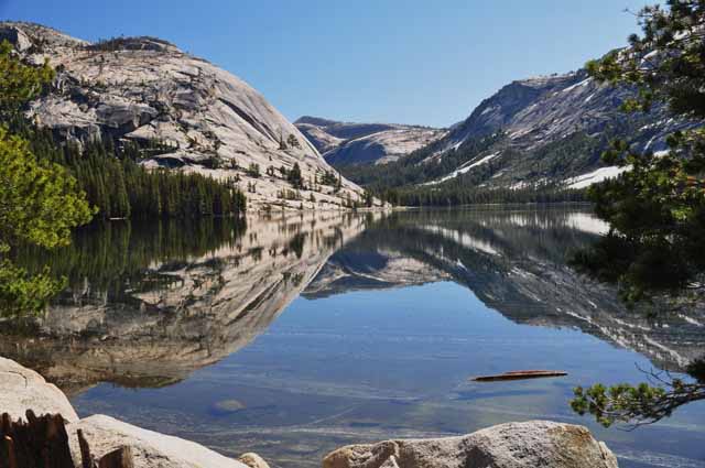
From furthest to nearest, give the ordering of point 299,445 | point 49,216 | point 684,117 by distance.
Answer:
point 49,216 → point 299,445 → point 684,117

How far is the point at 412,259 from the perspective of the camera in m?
57.0

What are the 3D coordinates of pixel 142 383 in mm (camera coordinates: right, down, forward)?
(-7122, 5085, 19375)

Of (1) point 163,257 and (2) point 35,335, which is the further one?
(1) point 163,257

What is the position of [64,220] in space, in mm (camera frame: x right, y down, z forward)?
(-9430, -433, 18688)

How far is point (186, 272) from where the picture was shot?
47.3 meters

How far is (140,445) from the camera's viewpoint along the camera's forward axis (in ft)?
25.1

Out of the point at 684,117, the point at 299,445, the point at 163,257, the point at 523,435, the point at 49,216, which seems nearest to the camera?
the point at 523,435

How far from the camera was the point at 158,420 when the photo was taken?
53.2 feet

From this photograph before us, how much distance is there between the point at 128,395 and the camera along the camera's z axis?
18.2 metres

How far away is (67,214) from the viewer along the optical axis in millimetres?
18625

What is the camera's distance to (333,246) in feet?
236

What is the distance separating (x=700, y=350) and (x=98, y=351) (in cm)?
2353

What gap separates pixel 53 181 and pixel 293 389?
34.9 feet

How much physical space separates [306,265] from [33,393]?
4058 cm

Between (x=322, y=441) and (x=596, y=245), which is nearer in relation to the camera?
(x=596, y=245)

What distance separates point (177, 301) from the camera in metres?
34.8

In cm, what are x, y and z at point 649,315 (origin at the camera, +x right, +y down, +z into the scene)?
(551, 151, 1060)

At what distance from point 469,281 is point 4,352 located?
30.5 m

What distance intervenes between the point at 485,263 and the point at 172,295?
27.3 metres

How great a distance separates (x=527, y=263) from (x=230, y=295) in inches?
1011

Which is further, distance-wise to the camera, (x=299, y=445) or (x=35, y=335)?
(x=35, y=335)

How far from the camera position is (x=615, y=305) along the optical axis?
31.2m
